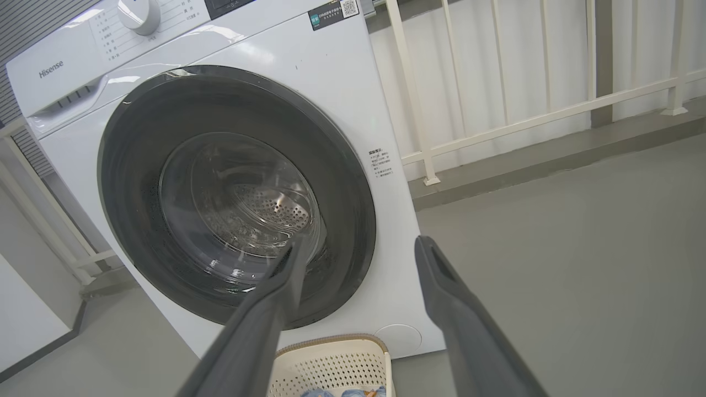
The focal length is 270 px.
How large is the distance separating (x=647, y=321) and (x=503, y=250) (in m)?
0.36

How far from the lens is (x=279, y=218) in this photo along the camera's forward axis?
527mm

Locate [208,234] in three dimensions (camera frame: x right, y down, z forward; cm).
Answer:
(-27.9, 7.2, 53.5)

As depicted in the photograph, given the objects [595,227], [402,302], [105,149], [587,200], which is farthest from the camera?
[587,200]

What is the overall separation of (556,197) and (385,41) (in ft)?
2.98

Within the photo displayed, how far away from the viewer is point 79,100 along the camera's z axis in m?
0.42

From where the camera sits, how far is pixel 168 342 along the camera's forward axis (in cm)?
93.6

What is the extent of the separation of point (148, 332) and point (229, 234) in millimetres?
839

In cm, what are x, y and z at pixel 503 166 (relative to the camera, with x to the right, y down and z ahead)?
(69.7, -14.3, 123.5)

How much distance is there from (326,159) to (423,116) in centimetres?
98.3

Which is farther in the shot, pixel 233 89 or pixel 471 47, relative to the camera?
pixel 471 47

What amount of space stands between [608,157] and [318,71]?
1.36 meters

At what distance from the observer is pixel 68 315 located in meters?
1.12

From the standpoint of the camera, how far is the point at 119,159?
42.2cm

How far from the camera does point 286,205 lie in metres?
0.51

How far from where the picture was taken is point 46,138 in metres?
0.45

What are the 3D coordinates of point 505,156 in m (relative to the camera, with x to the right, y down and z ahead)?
(0.757, -0.205, 1.320)

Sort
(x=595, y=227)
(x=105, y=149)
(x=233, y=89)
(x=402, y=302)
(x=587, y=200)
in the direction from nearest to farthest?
1. (x=233, y=89)
2. (x=105, y=149)
3. (x=402, y=302)
4. (x=595, y=227)
5. (x=587, y=200)

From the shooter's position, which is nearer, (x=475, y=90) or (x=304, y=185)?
(x=304, y=185)

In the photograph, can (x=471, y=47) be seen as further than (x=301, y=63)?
Yes

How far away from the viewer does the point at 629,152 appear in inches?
43.14

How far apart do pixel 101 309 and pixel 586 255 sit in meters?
2.01

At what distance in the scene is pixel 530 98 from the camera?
1161 mm
